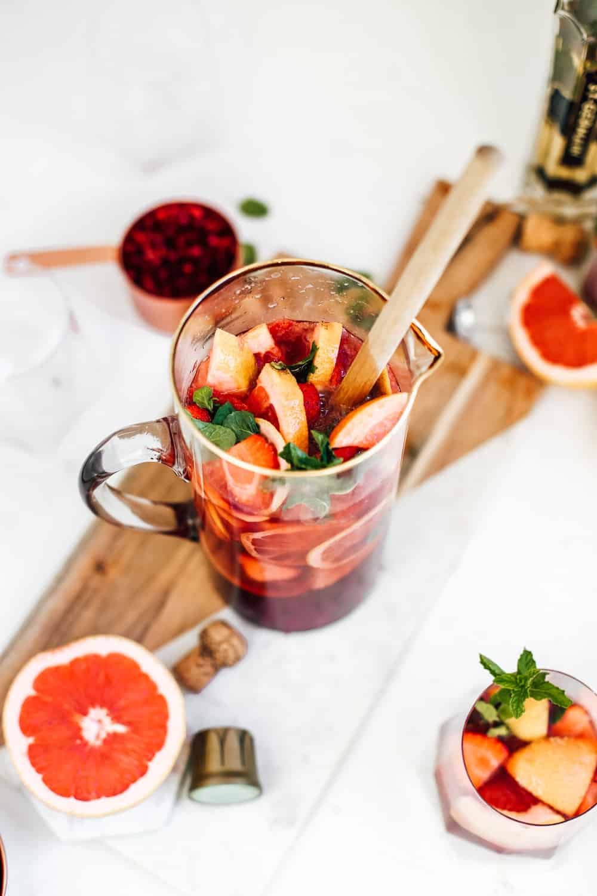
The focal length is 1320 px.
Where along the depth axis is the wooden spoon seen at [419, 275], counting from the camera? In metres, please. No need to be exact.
Somewhere near 0.65 metres.

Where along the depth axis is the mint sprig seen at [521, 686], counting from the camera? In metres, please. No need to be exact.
Somewhere near 0.73 metres.

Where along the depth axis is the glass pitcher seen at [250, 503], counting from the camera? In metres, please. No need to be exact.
Somewhere near 0.71 metres.

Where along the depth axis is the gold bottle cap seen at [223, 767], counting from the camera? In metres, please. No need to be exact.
Somewhere near 0.79 metres.

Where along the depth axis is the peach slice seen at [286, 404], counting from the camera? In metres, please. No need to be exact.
Somewhere near 0.71 metres.

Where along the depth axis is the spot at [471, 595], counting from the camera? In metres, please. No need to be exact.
Somewhere near 0.87 metres.

